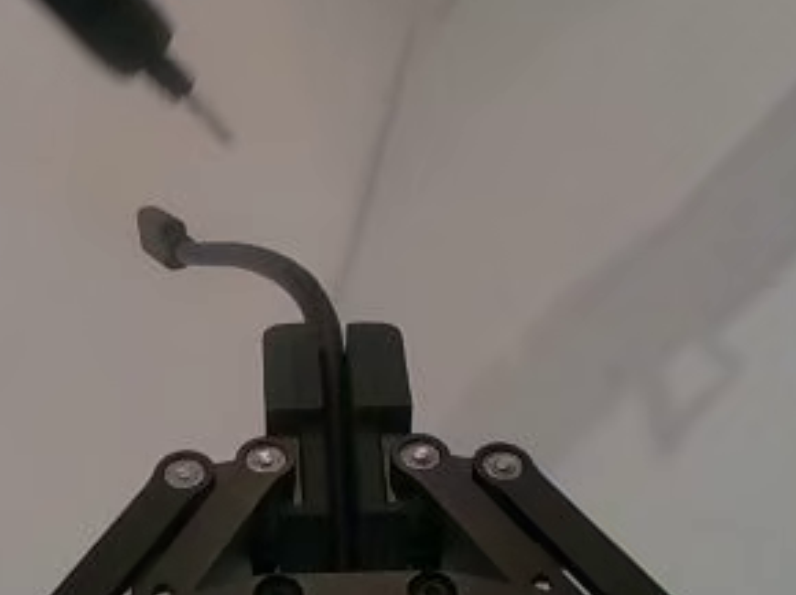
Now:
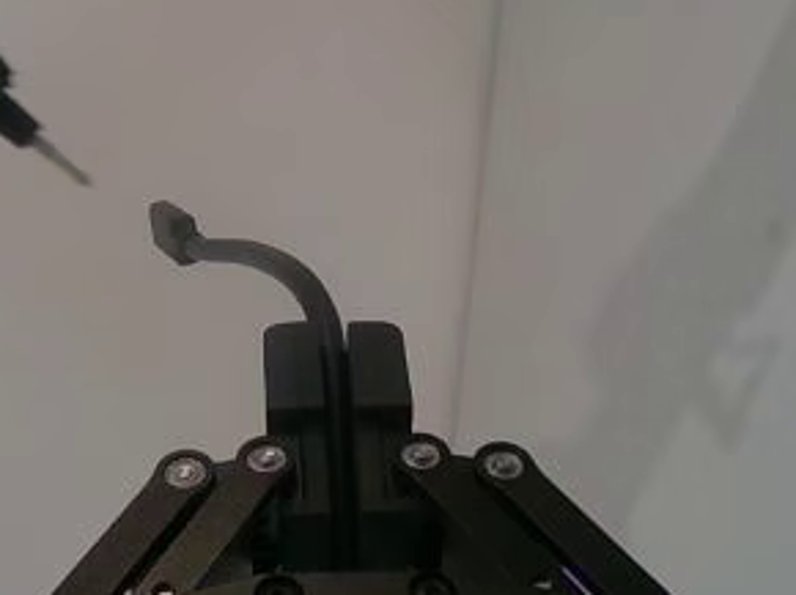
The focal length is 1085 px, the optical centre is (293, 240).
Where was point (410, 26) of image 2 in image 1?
[304, 107]
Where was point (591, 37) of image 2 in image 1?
[473, 153]
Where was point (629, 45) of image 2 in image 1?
[508, 169]
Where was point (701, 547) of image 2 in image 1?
out of view
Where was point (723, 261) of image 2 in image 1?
[563, 394]
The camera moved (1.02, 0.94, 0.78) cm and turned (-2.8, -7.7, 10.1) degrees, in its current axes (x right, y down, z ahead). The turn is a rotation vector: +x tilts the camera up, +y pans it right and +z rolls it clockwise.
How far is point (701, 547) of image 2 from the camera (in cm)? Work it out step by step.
In image 1: out of view, so can't triangulate
Depth ≈ 41.5 cm
